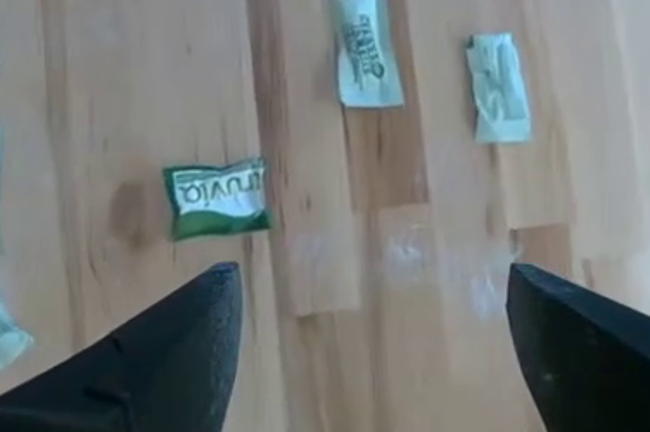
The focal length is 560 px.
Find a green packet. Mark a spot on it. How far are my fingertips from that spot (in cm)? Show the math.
Where the fingertips would meet: pixel (382, 283), depth ~ 10.9 cm
Green packet: pixel (216, 199), depth ~ 26.9 cm
Ahead = object depth - fingertip depth = 26.9 - 10.9 = 16.0 cm
Right of the fingertips ~ -6.3 cm
Down from the fingertips ~ -1.3 cm
Total distance = sqrt(ahead**2 + right**2 + down**2) = sqrt(16.0**2 + (-6.3)**2 + (-1.3)**2) = 17.2 cm
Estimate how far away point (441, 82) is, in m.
0.31
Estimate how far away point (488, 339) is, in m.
0.30
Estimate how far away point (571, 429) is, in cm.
8.4
